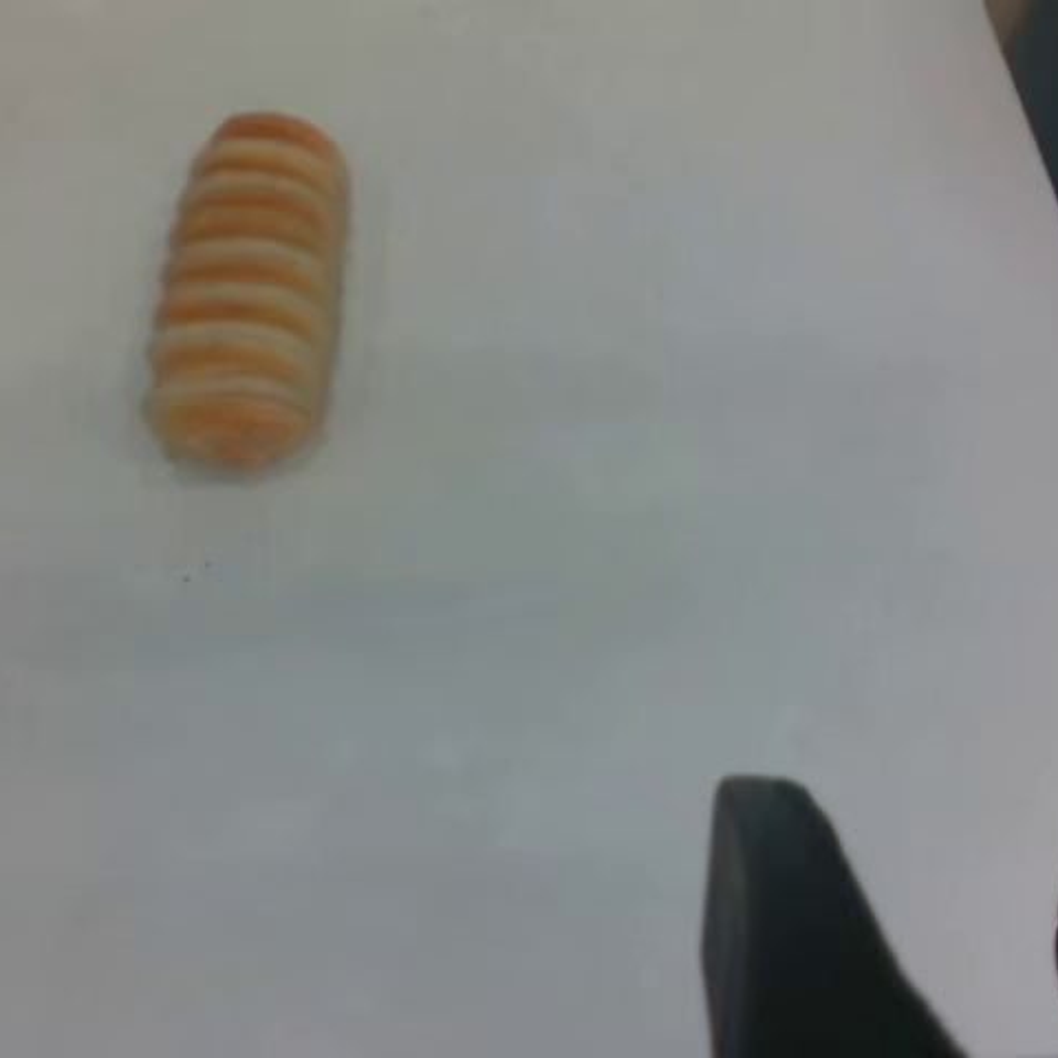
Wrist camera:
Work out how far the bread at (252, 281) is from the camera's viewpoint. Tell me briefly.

The bread at (252, 281) lies at roughly 46.9 centimetres from the camera.

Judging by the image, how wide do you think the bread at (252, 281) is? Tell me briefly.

A grasp on the bread at (252, 281) requires a jaw opening of about 6.3 centimetres.

